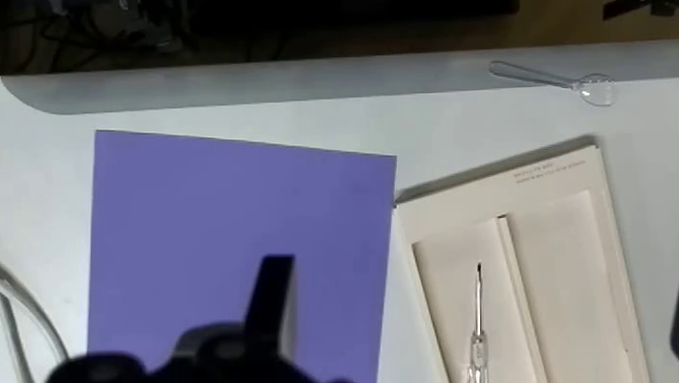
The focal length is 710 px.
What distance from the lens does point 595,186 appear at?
62.7 centimetres

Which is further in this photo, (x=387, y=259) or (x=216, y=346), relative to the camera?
(x=387, y=259)

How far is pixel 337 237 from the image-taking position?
0.629m

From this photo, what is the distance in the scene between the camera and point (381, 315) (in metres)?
0.640

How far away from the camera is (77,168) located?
0.610 meters

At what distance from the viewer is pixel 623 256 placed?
0.646 meters

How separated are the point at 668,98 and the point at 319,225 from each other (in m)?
0.335

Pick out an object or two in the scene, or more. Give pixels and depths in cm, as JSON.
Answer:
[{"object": "wooden tray", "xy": [570, 289], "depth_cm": 64.5}, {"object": "screwdriver", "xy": [476, 354], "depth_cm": 64.4}]

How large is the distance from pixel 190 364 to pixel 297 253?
51.6cm

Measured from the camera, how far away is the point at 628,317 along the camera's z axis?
644 mm

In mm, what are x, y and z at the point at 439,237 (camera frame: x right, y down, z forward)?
(90, 41, 631)

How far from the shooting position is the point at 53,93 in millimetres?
603

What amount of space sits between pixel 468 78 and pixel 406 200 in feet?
0.395

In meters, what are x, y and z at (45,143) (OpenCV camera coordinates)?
(-0.248, -0.040, 0.606)

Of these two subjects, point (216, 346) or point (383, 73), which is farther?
point (383, 73)

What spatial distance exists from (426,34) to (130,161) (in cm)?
93.0

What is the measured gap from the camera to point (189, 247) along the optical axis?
0.623 meters

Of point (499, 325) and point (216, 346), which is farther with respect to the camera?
point (499, 325)
